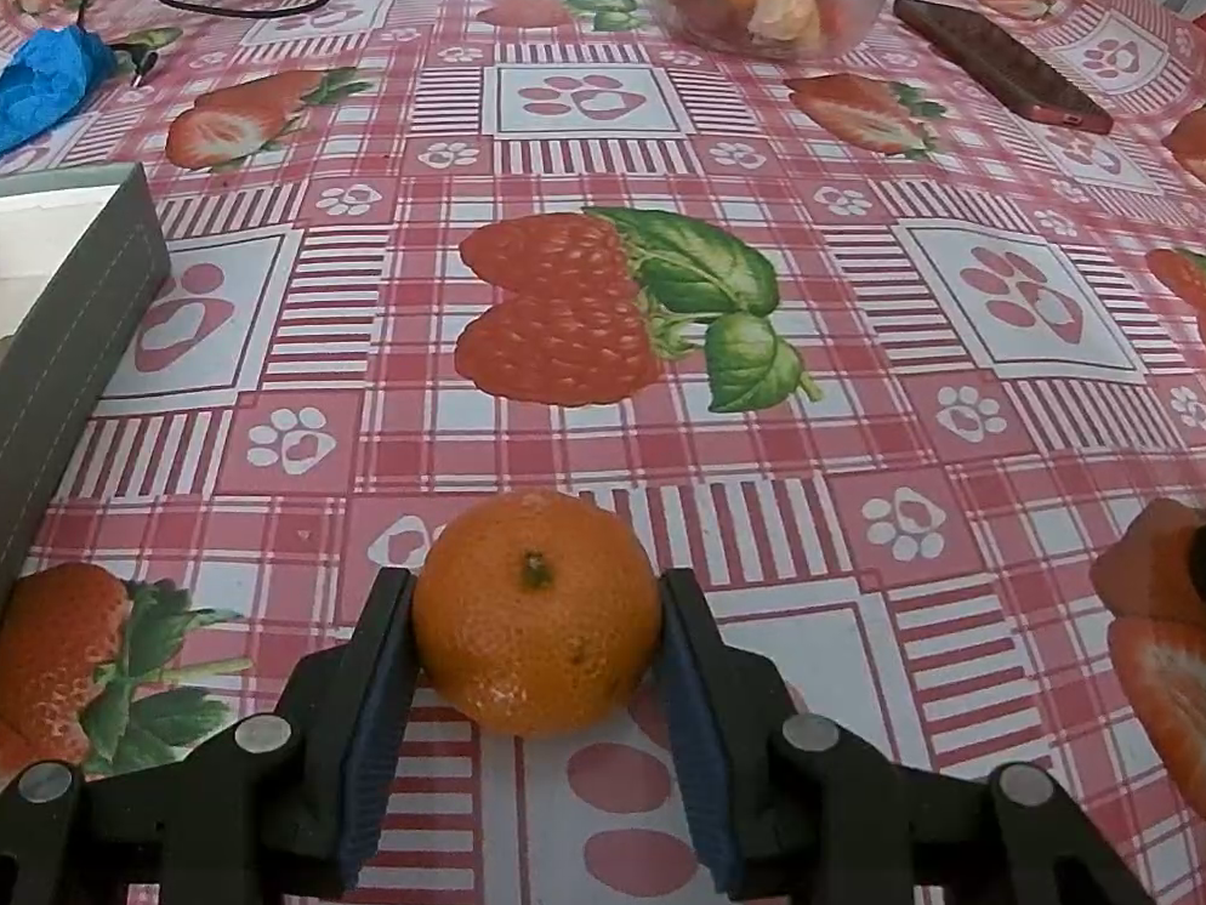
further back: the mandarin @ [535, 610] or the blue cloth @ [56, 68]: The blue cloth
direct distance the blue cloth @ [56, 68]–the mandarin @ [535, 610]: 14 inches
